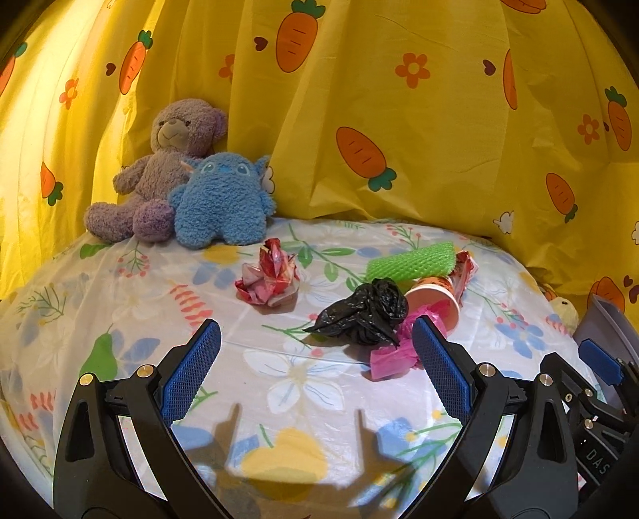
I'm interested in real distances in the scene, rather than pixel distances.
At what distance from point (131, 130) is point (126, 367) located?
0.59m

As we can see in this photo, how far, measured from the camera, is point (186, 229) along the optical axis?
35.7 centimetres

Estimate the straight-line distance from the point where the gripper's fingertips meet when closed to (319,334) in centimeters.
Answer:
11.1

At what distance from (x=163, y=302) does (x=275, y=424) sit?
0.684 ft

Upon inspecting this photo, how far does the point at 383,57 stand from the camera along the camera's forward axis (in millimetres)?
360

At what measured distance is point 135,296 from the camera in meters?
0.26

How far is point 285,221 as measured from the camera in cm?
47.7

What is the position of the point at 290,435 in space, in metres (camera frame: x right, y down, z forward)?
(-0.020, 0.144, 0.153)

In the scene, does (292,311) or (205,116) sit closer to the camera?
(292,311)

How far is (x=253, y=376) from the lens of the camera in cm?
20.0

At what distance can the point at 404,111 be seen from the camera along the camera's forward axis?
40.7 centimetres

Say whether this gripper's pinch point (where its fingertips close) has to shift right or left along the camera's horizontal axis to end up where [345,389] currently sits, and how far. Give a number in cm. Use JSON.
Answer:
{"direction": "right", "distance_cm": 2.7}

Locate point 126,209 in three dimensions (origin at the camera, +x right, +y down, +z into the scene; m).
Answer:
(-0.397, -0.094, 0.386)

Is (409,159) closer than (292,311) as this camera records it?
No

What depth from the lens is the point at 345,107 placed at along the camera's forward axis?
0.42 meters

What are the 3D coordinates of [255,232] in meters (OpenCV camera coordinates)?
(-0.104, -0.037, 0.404)

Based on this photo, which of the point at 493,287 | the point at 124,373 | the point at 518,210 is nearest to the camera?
the point at 124,373

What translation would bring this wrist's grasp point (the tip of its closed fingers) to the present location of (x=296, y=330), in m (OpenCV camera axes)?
(-0.022, 0.049, 0.129)

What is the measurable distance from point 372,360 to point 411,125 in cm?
43.7

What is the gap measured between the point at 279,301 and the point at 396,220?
0.35 meters

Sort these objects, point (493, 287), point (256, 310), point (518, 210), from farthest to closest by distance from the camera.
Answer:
point (518, 210)
point (493, 287)
point (256, 310)

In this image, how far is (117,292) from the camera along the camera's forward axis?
0.26 m

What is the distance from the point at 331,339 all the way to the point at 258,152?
0.40m

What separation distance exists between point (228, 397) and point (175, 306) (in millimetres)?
145

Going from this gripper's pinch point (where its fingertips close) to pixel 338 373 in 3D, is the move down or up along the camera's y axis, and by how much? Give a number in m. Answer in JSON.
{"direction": "down", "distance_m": 0.080}

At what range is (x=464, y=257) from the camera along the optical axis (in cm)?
28.0
